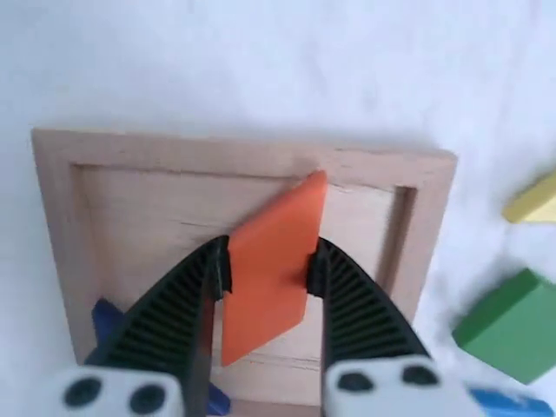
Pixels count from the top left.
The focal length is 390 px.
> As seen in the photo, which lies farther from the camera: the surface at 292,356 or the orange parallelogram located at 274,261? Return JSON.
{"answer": "surface at 292,356"}
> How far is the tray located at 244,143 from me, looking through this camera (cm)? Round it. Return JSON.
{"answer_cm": 13}
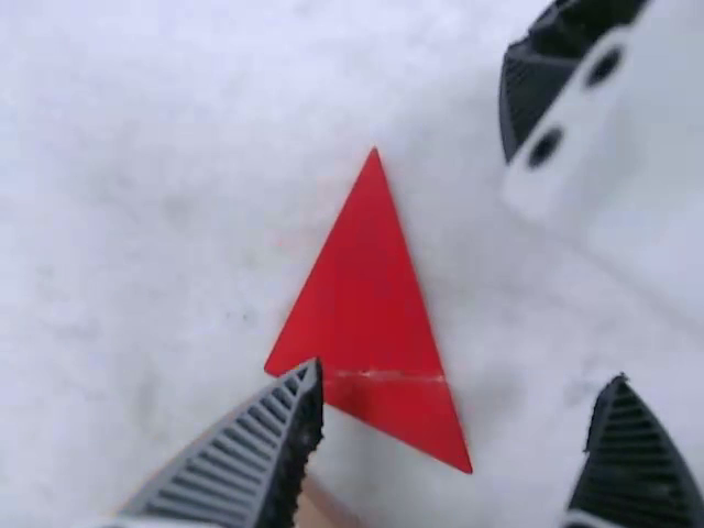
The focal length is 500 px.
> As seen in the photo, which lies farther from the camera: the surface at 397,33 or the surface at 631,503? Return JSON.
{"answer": "surface at 397,33"}
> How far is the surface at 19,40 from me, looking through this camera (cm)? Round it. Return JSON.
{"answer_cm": 12}
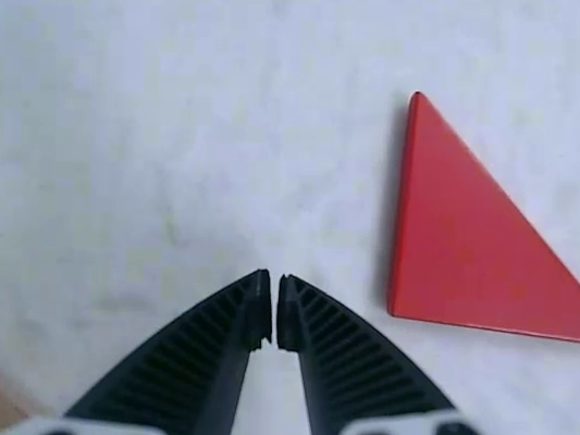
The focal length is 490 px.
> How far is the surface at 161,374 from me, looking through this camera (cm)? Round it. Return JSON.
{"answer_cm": 9}
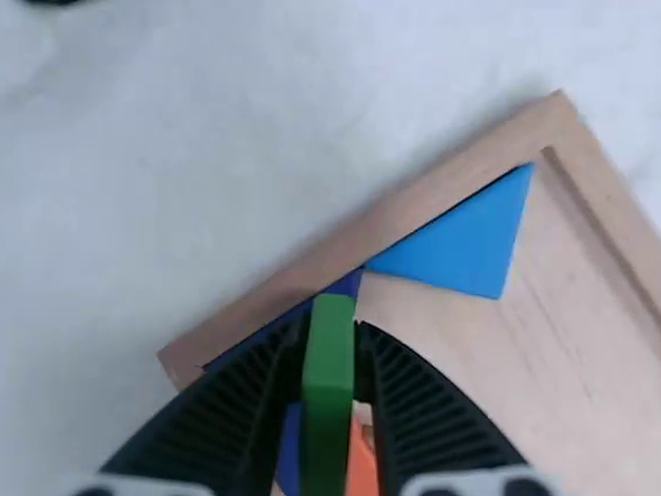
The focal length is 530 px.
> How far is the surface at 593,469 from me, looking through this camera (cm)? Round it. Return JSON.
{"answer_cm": 14}
